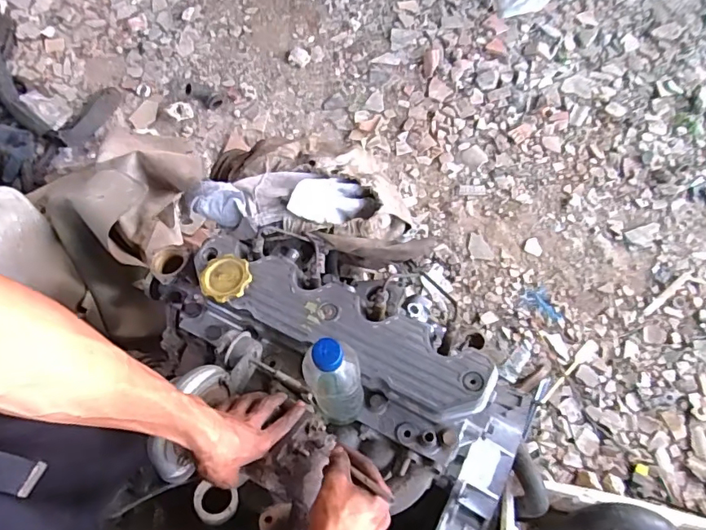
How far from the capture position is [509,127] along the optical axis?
156.7 centimetres

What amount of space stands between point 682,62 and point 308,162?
4.864 ft

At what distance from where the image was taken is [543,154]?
1.53 meters

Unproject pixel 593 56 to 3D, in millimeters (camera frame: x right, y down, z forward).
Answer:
(798, -690, 1655)

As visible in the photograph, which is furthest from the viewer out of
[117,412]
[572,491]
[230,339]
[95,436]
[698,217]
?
[698,217]

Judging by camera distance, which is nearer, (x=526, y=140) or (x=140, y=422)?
(x=140, y=422)

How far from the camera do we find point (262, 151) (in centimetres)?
89.8

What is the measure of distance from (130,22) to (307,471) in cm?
170.8

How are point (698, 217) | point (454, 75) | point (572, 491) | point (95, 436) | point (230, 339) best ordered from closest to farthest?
point (95, 436)
point (230, 339)
point (572, 491)
point (698, 217)
point (454, 75)

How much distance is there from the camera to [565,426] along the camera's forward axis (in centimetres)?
126.8

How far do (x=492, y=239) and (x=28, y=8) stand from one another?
1768 mm

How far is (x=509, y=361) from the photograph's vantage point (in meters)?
1.31

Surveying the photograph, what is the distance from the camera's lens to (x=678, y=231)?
144.3 centimetres

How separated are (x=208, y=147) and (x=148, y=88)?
0.29 meters

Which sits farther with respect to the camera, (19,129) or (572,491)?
(19,129)

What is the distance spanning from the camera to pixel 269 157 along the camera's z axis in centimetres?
88.8

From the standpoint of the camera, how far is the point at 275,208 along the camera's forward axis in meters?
0.83

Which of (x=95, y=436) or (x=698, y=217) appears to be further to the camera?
(x=698, y=217)

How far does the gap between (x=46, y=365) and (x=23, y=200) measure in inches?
42.19

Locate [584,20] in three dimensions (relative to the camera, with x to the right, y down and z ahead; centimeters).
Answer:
(80.0, -84.2, 172.3)

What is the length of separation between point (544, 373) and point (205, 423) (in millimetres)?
1065

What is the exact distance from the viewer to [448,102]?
63.31 inches

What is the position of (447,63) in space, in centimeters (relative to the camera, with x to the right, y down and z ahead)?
(31.6, -67.1, 166.1)
